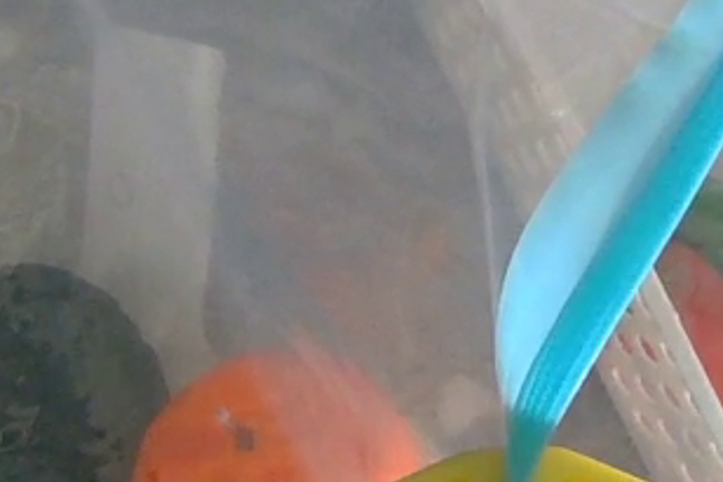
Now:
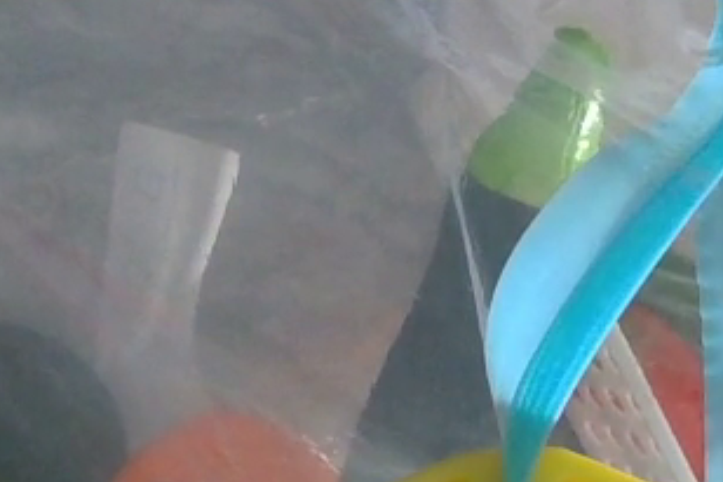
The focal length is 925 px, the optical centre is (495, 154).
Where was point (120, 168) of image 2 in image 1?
[91, 84]
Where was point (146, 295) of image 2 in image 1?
[122, 226]
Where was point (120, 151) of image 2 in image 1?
[91, 66]
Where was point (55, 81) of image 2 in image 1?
out of view
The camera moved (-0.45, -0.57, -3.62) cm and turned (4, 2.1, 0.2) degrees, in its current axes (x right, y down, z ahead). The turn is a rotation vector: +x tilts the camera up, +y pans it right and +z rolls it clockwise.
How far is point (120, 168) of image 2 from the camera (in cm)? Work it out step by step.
Same point in image 1: (91, 84)
Lens distortion: small
With the camera's turn undone = (91, 84) rotated by (-4, -2.1, -0.2) degrees = (51, 150)
Shift in x = 51 - 120 = -69 px
Pixels from centre = 51 - 495 = -444 px
Depth = (focal length * move right - pixels from centre * move ahead) / shift = (925 * (-0.45) - (-444) * (-3.62)) / (-69) = (-416.25 - 1607.28) / (-69) = -2023.53 / (-69) = 29.3 cm
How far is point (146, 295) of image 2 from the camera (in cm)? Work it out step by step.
Same point in image 1: (122, 226)
Lens distortion: small
With the camera's turn undone = (122, 226) rotated by (-4, -2.1, -0.2) degrees = (79, 294)
Shift in x = 79 - 146 = -67 px
Pixels from centre = 79 - 495 = -416 px
Depth = (focal length * move right - pixels from centre * move ahead) / shift = (925 * (-0.45) - (-416) * (-3.62)) / (-67) = (-416.25 - 1505.92) / (-67) = -1922.17 / (-67) = 28.7 cm
